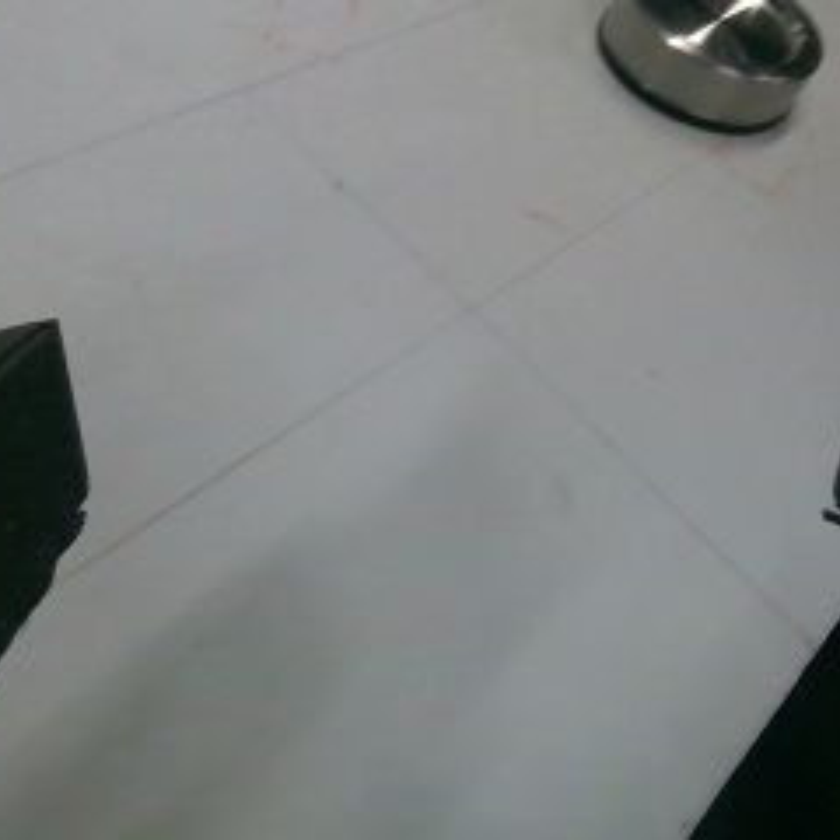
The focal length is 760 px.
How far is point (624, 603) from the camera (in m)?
0.155
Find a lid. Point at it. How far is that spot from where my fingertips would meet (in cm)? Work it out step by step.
Where the fingertips would meet: pixel (446, 387), depth ~ 10.8 cm
Lid: pixel (712, 54), depth ~ 23.9 cm
Forward = object depth - fingertip depth = 23.9 - 10.8 = 13.1 cm
Right of the fingertips ~ 9.0 cm
Down from the fingertips ~ -11.1 cm
Distance = sqrt(forward**2 + right**2 + down**2) = sqrt(13.1**2 + 9.0**2 + (-11.1)**2) = 19.4 cm
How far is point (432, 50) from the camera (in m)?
0.237
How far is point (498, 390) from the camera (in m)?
0.175
